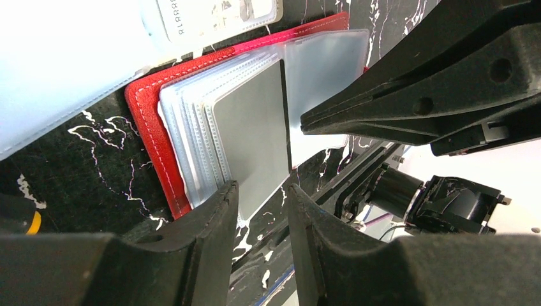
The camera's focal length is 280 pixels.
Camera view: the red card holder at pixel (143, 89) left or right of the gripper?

left

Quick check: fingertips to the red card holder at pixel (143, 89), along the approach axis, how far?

around 0.8 cm

